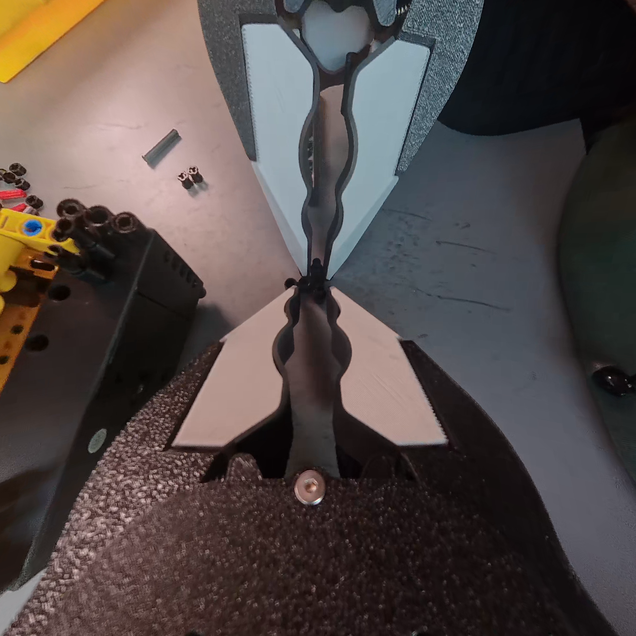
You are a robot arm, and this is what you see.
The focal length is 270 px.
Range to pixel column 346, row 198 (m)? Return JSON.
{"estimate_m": 0.123}
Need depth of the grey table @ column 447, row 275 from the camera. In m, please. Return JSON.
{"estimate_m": 0.165}
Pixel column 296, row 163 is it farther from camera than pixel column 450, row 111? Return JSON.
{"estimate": false}
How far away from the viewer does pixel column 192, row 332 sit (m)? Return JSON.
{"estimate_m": 0.154}
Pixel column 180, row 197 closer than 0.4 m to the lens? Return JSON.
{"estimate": true}
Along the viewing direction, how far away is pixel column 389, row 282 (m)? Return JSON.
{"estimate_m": 0.163}
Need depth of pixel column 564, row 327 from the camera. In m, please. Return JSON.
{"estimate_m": 0.156}
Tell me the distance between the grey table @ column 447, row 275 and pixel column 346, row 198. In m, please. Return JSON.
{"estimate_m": 0.084}
